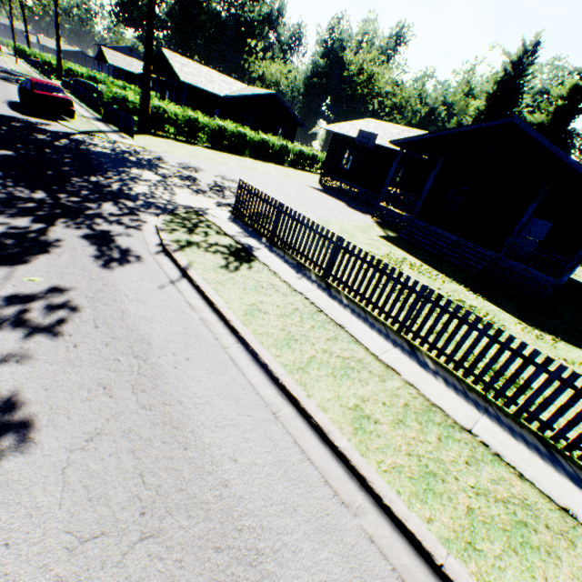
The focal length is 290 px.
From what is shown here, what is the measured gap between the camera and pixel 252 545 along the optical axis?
256 cm

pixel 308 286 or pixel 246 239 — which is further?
pixel 246 239

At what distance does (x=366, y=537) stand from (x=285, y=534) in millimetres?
848

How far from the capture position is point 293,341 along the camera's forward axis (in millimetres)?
5078

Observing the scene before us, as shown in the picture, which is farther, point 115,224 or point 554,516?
point 115,224

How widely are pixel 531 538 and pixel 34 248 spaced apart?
8477mm

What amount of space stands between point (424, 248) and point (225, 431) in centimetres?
1523

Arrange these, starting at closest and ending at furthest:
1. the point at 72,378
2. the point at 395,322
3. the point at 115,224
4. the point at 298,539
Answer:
the point at 298,539 < the point at 72,378 < the point at 395,322 < the point at 115,224

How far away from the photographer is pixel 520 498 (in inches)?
144

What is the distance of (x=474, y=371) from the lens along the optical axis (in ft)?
18.5

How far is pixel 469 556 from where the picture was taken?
9.50 feet

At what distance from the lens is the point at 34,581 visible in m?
2.02

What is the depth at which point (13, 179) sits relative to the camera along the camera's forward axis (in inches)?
302

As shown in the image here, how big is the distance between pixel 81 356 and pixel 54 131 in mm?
15696

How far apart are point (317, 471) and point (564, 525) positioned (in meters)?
3.11

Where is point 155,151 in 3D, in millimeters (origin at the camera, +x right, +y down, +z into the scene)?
(-8001, -8215, 17125)

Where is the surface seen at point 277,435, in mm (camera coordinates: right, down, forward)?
(-161, 1765, 3562)

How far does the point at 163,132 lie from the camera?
2388cm

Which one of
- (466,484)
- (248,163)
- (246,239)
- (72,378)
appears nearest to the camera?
(72,378)

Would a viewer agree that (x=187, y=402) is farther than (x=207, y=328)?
No

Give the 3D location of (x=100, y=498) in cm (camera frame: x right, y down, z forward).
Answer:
(-165, 180, 252)

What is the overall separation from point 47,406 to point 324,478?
121 inches

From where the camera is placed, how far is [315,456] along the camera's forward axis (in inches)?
137
